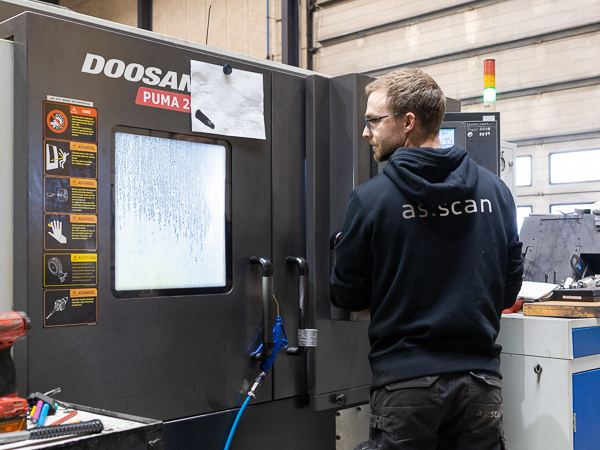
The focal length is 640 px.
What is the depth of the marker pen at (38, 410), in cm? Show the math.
Opposite edges: (41, 399), (33, 422)
True size across the view ~ 4.5 cm
Size in pixels = sqrt((41 - 33)**2 + (422 - 399)**2) = 24 px
Distance = focal length * true size / size in pixels = 640 * 4.5 / 24 = 120.0 cm
